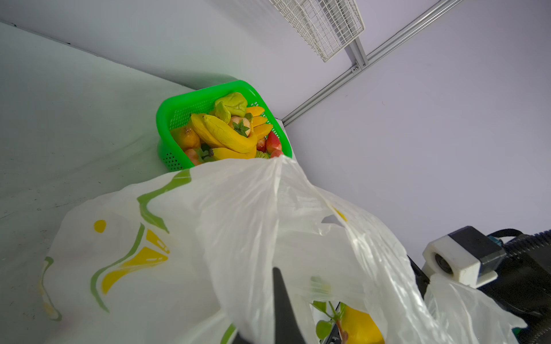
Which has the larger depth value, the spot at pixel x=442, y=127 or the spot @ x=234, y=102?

the spot at pixel x=442, y=127

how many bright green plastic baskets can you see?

just one

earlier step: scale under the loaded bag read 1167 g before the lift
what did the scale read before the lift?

1167 g

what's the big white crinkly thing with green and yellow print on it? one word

bag

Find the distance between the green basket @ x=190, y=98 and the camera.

~14.6 inches

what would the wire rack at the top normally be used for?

It's normally used for holding or storing items.

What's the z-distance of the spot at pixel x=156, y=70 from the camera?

~18.4 inches

